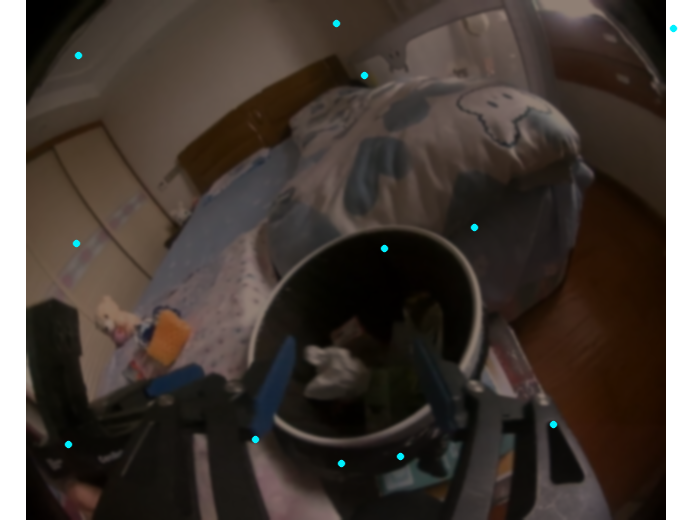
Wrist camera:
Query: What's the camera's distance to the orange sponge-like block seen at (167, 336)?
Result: ~27.9 centimeters
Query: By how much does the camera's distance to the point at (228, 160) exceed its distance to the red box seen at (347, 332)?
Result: ~165.3 centimeters
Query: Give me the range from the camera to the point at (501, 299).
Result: ~47.3 centimeters
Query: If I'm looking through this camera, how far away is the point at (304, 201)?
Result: ~37.8 centimeters
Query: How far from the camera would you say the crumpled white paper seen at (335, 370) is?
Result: ~23.0 centimeters
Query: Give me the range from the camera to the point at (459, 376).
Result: ~8.0 centimeters
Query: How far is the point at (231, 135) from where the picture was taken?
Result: ~182.0 centimeters
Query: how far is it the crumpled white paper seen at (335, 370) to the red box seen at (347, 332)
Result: ~7.2 centimeters
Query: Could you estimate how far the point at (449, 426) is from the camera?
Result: ~6.1 centimeters
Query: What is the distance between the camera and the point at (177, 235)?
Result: ~194.9 centimeters
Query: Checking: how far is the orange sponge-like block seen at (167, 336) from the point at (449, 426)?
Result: ~37.3 centimeters
